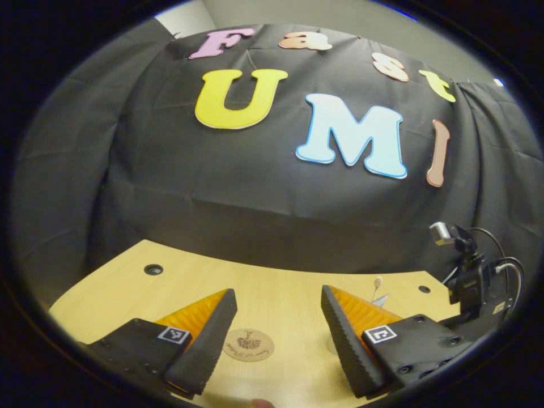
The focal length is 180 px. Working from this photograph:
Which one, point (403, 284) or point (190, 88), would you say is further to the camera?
point (190, 88)

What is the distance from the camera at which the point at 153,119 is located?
0.572m

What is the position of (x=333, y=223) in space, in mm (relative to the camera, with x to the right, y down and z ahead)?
(208, 75, 587)

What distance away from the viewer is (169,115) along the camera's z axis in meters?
0.574

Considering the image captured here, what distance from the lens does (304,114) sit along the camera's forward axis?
1.884 feet

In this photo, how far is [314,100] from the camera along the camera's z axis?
22.12 inches

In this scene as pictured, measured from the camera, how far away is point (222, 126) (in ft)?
1.931

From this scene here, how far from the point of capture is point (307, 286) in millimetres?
484

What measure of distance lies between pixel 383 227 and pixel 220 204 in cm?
59.7

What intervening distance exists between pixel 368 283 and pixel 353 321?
0.551 m

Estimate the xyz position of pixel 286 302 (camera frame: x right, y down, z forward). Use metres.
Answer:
(0.035, 0.283, 0.398)

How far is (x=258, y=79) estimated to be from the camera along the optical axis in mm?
568

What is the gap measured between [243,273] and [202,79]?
880mm

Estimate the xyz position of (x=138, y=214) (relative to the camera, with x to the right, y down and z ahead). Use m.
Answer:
(-0.553, 0.045, 0.603)

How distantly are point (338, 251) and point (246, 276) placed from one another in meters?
0.331

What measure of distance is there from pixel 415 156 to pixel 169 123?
1009mm

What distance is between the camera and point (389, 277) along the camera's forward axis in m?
0.525

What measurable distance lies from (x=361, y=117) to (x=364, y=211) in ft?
1.325

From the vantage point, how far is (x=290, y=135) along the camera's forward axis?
22.86 inches
